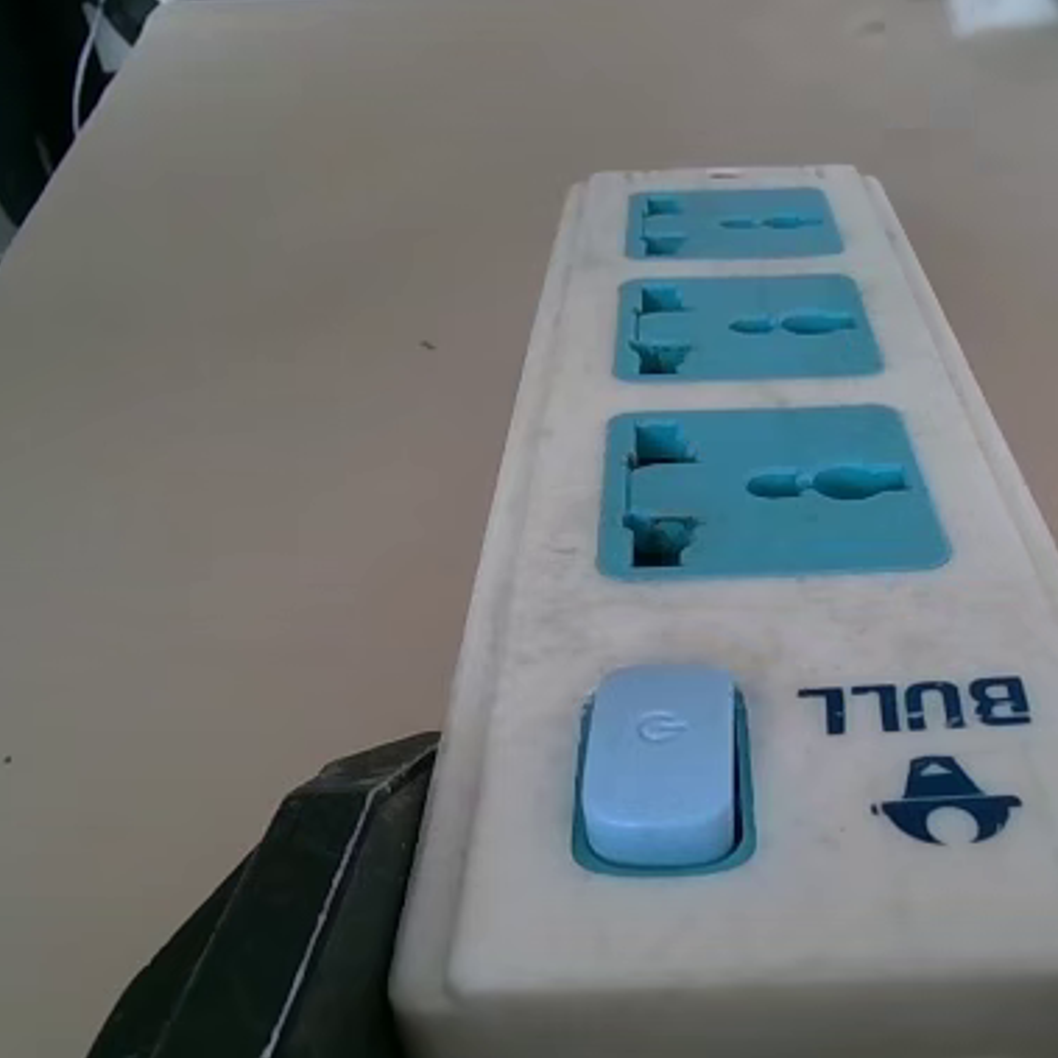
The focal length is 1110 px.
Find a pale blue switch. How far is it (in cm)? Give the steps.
Location: (657, 769)
Edges: (579, 767), (743, 767)
Apparent span = 743 - 579 = 164 px
Physical span ≈ 1.1 cm
Depth = focal length * physical span / apparent span = 1110 * 1.1 / 164 = 7.4 cm
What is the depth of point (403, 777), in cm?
8.4
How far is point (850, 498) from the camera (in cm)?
11.7
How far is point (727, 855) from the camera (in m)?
0.07
